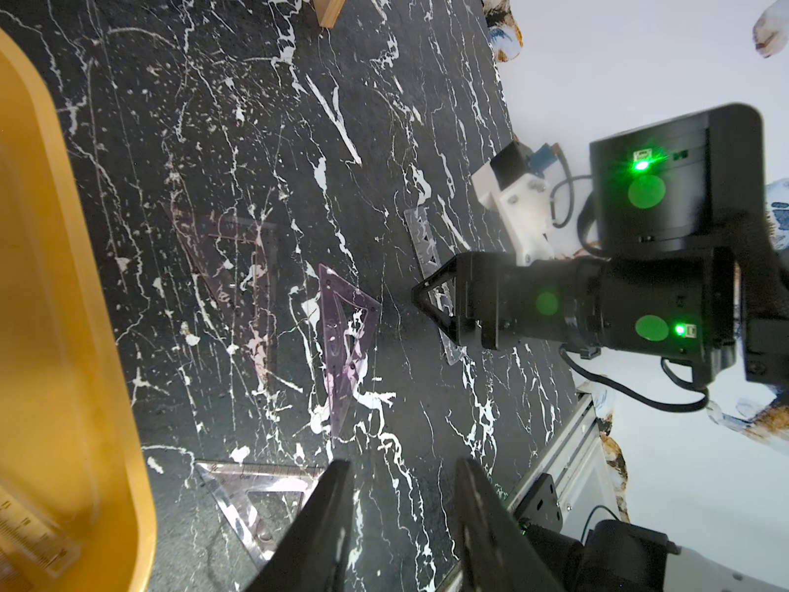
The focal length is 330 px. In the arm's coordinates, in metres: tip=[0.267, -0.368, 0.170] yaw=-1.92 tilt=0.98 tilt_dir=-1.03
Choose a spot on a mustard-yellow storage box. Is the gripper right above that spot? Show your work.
Mustard-yellow storage box: at (22, 307)
Spot straight below the gripper: (233, 422)
Error right in the image ~ -0.098 m
Error up in the image ~ 0.057 m
Image right, in the arm's axes = (cos(yaw), sin(yaw)) = (cos(-1.92), sin(-1.92)) = (-0.342, -0.940)
Image up, in the arm's axes = (-sin(yaw), cos(yaw)) = (0.940, -0.342)
Move = error right * image right + error up * image up = -0.098 * (-0.342, -0.940) + 0.057 * (0.940, -0.342) = (0.087, 0.073) m
Goal = tip + move = (0.267, -0.368) + (0.087, 0.073) = (0.354, -0.295) m
Distance to move = sqrt(0.087**2 + 0.073**2) = 0.114 m
Lined up (within 0.02 m)? 0.114 >= 0.02, so no
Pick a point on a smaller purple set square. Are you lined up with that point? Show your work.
Smaller purple set square: at (345, 334)
Spot straight below the gripper: (233, 422)
Error right in the image ~ 0.078 m
Error up in the image ~ 0.058 m
Image right, in the arm's axes = (cos(yaw), sin(yaw)) = (cos(-1.92), sin(-1.92)) = (-0.342, -0.940)
Image up, in the arm's axes = (-sin(yaw), cos(yaw)) = (0.940, -0.342)
Move = error right * image right + error up * image up = 0.078 * (-0.342, -0.940) + 0.058 * (0.940, -0.342) = (0.028, -0.093) m
Goal = tip + move = (0.267, -0.368) + (0.028, -0.093) = (0.295, -0.461) m
Distance to move = sqrt(0.028**2 + (-0.093)**2) = 0.097 m
Lined up (within 0.02 m)? 0.097 >= 0.02, so no
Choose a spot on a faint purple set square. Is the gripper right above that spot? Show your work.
Faint purple set square: at (232, 267)
Spot straight below the gripper: (233, 422)
Error right in the image ~ -0.011 m
Error up in the image ~ 0.093 m
Image right, in the arm's axes = (cos(yaw), sin(yaw)) = (cos(-1.92), sin(-1.92)) = (-0.342, -0.940)
Image up, in the arm's axes = (-sin(yaw), cos(yaw)) = (0.940, -0.342)
Move = error right * image right + error up * image up = -0.011 * (-0.342, -0.940) + 0.093 * (0.940, -0.342) = (0.091, -0.021) m
Goal = tip + move = (0.267, -0.368) + (0.091, -0.021) = (0.358, -0.389) m
Distance to move = sqrt(0.091**2 + (-0.021)**2) = 0.093 m
Lined up (within 0.02 m)? 0.093 >= 0.02, so no
